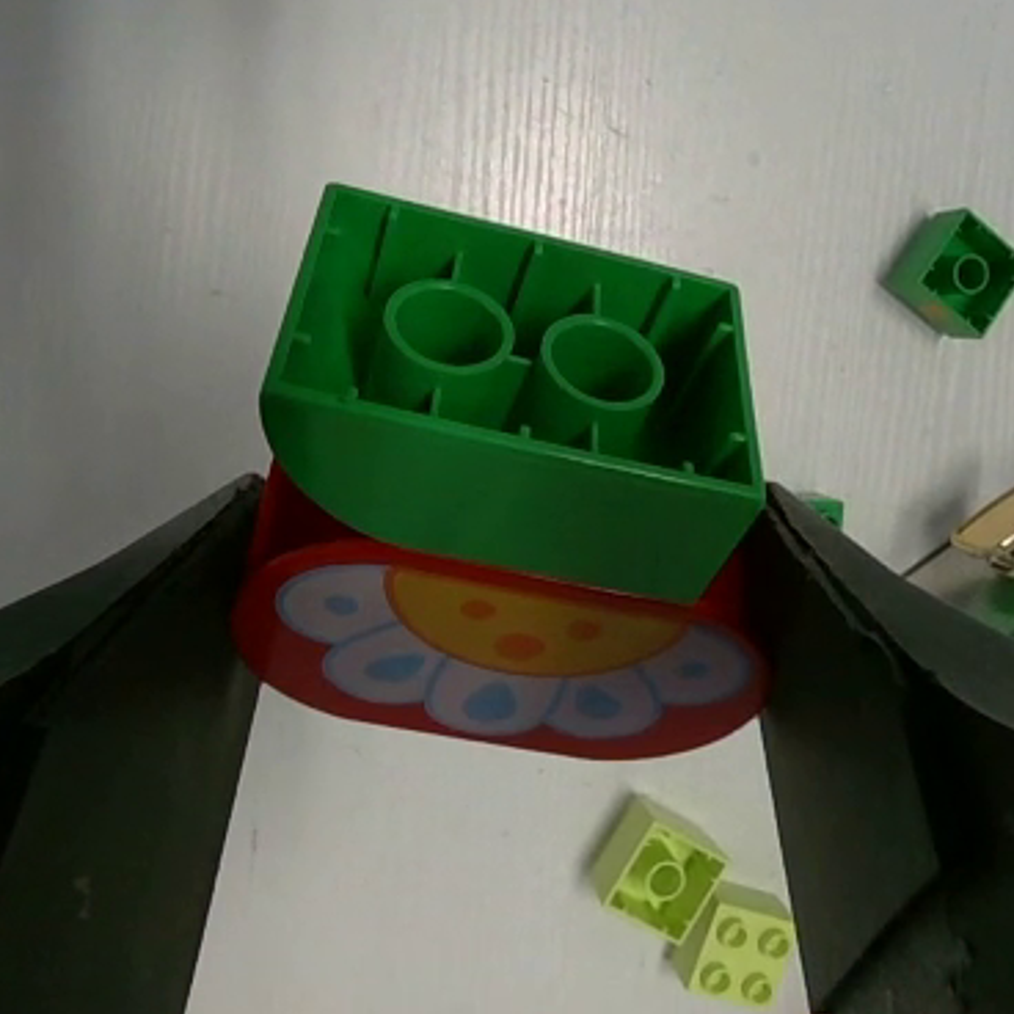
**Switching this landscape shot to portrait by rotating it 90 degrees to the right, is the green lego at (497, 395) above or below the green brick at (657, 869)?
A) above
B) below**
A

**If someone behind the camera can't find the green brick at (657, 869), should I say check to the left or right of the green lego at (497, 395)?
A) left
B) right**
B

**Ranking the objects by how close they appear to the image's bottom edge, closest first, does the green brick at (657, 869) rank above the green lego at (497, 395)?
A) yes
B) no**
A

